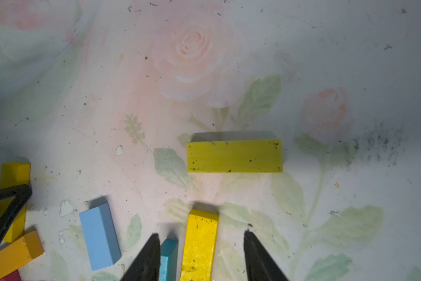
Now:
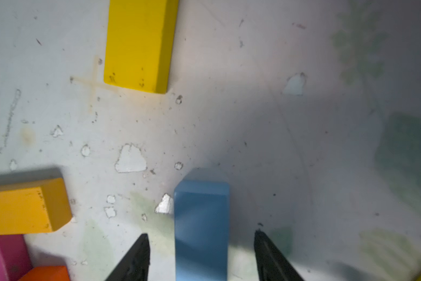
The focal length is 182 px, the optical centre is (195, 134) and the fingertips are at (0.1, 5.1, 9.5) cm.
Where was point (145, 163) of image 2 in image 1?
[72, 207]
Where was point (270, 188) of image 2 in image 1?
[124, 198]
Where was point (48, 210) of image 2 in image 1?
[28, 249]
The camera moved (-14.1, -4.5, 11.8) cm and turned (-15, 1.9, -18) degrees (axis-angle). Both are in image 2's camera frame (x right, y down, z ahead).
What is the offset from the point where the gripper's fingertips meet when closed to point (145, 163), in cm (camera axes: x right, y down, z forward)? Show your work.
In image 1: (72, 207)
Lens distortion: small
With the camera's turn undone = (72, 207) rotated by (15, -1.9, 18) degrees = (59, 117)
Disparity in x = 59 − 145 = -86 px
Pixels from centre = 59 − 195 = -136 px
Depth = (focal length × move right − pixels from centre × move ahead) / disparity = (182 × (-14.1) − (-136) × 11.8) / (-86) = (-2566.2 − (-1604.8)) / (-86) = -961.4 / (-86) = 11.2 cm
Right of the camera = (x − centre x) × depth / focal length = (145 − 195) × 11.2 / 182 = -3.1 cm
Down from the camera = (y − centre y) × depth / focal length = (163 − 134) × 11.2 / 182 = 1.8 cm
From the fingertips = (right, down, depth) − fingertips = (-3.1, 1.8, 11.2) − (0.1, 5.1, 9.5) = (-3.2, -3.3, 1.7) cm
Is that point where the fingertips would close? no
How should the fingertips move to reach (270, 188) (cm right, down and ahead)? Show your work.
In image 1: (124, 198)
Lens distortion: small
With the camera's turn undone = (124, 198) rotated by (15, -1.9, 18) degrees = (111, 124)
Disparity in x = 111 − 270 = -159 px
Pixels from centre = 111 − 195 = -84 px
Depth = (focal length × move right − pixels from centre × move ahead) / disparity = (182 × (-14.1) − (-84) × 11.8) / (-159) = (-2566.2 − (-991.2)) / (-159) = -1575 / (-159) = 9.9 cm
Right of the camera = (x − centre x) × depth / focal length = (270 − 195) × 9.9 / 182 = 4.1 cm
Down from the camera = (y − centre y) × depth / focal length = (188 − 134) × 9.9 / 182 = 2.9 cm
From the fingertips = (right, down, depth) − fingertips = (4.1, 2.9, 9.9) − (0.1, 5.1, 9.5) = (4.0, -2.2, 0.4) cm
Is that point where the fingertips would close? no
